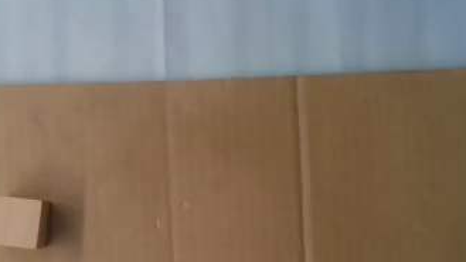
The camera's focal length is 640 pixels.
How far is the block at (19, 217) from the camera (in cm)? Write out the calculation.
Real span ≈ 2.9 cm
Edge pixels: (17, 246), (22, 198)
Apparent span = √((22 − 17)² + (246 − 198)²) = 48 px
Distance from the camera = focal length × real span ÷ apparent span = 640 × 2.9 ÷ 48 = 38.7 cm
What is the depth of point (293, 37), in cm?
42.2
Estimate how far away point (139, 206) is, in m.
0.414
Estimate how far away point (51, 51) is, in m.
0.419
